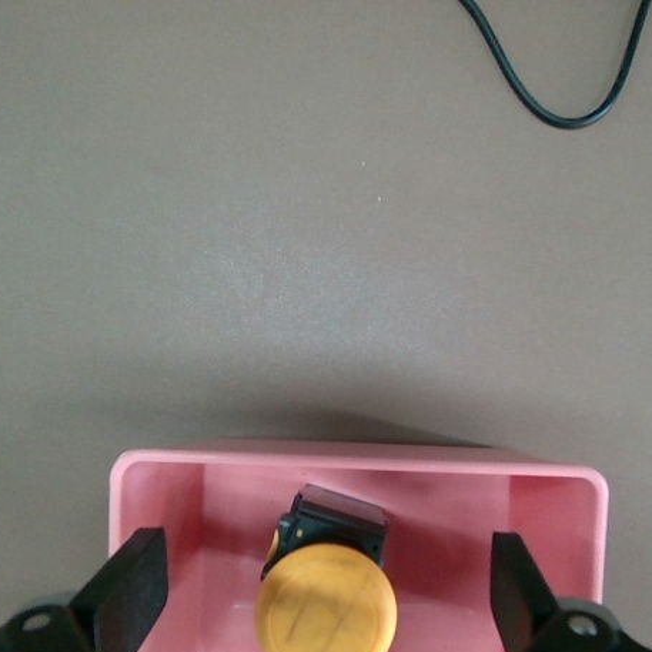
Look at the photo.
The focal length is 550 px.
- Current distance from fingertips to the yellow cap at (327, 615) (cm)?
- approx 2.1 centimetres
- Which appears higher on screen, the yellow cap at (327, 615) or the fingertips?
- the fingertips
